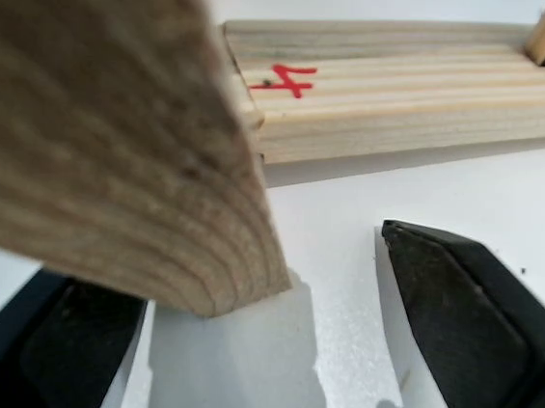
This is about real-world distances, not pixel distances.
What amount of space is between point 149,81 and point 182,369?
0.072m

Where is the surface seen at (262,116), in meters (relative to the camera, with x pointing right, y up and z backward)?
(-0.003, 0.027, -0.090)

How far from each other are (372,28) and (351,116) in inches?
2.17

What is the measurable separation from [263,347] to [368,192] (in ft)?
0.213

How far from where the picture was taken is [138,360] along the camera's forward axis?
0.078m

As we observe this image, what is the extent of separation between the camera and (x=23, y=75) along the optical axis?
32mm

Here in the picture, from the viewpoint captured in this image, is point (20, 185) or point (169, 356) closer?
point (20, 185)

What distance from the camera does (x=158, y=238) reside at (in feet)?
0.175

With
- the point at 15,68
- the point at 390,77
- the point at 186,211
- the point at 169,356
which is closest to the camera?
the point at 15,68

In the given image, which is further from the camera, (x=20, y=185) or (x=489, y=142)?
(x=489, y=142)

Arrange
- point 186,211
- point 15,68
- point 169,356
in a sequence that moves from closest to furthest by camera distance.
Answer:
point 15,68 → point 186,211 → point 169,356

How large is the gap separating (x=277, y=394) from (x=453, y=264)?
2.21 inches

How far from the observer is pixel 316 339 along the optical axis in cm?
8.5

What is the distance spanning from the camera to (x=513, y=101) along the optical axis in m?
0.105

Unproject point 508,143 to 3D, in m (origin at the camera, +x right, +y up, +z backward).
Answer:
(0.100, 0.026, -0.125)

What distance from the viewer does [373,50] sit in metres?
0.115

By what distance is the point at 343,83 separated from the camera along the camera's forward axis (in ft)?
0.335

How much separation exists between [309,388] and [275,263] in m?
0.035

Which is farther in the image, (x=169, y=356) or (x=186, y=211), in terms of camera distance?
(x=169, y=356)

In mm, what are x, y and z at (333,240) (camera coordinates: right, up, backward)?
(21, -13, -99)

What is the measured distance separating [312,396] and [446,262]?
5.0cm

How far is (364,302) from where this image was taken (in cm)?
9.0

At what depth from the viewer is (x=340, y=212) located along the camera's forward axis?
10.5 centimetres
